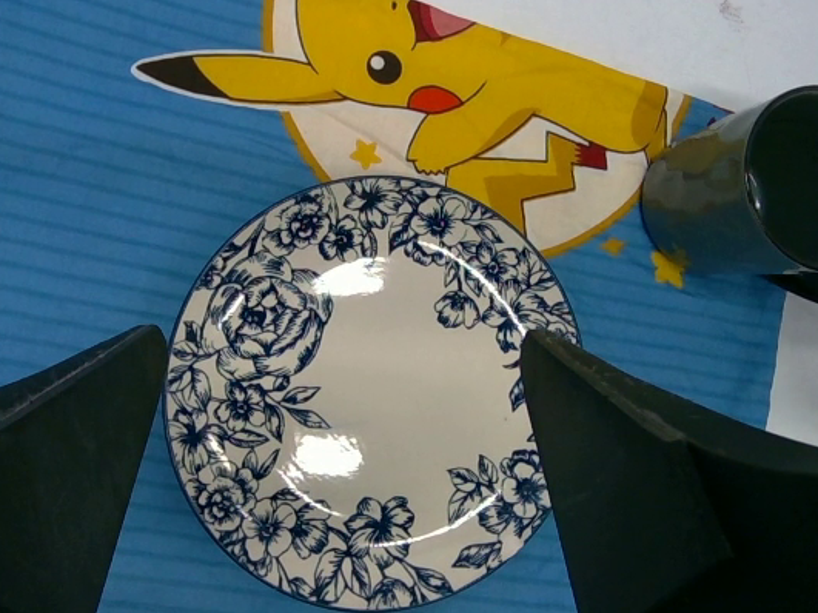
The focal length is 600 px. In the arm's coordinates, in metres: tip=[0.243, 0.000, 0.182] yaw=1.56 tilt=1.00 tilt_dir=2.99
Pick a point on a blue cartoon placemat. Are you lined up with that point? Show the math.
Blue cartoon placemat: at (133, 107)
Going straight down, the gripper lands at: (290, 335)
Error right in the image ≈ -0.081 m
Error up in the image ≈ 0.115 m
Image right, in the arm's axes = (cos(yaw), sin(yaw)) = (cos(1.56), sin(1.56)) = (0.011, 1.000)
Image up, in the arm's axes = (-sin(yaw), cos(yaw)) = (-1.000, 0.011)
Move = error right · image right + error up · image up = -0.081 · (0.011, 1.000) + 0.115 · (-1.000, 0.011) = (-0.116, -0.080) m
Goal = tip + move = (0.243, 0.000) + (-0.116, -0.080) = (0.127, -0.080) m
Length of the move = √((-0.116)² + (-0.080)²) = 0.141 m
Lined up (within 0.02 m)? 0.141 ≥ 0.02, so no
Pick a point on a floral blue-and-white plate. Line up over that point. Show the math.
Floral blue-and-white plate: at (352, 447)
Going straight down, the gripper lands at: (290, 335)
Error right in the image ≈ 0.032 m
Error up in the image ≈ -0.057 m
Image right, in the arm's axes = (cos(yaw), sin(yaw)) = (cos(1.56), sin(1.56)) = (0.011, 1.000)
Image up, in the arm's axes = (-sin(yaw), cos(yaw)) = (-1.000, 0.011)
Move = error right · image right + error up · image up = 0.032 · (0.011, 1.000) + (-0.057) · (-1.000, 0.011) = (0.057, 0.031) m
Goal = tip + move = (0.243, 0.000) + (0.057, 0.031) = (0.300, 0.031) m
Length of the move = √(0.057² + 0.031²) = 0.065 m
Lined up before the move (within 0.02 m)? 0.065 ≥ 0.02, so no
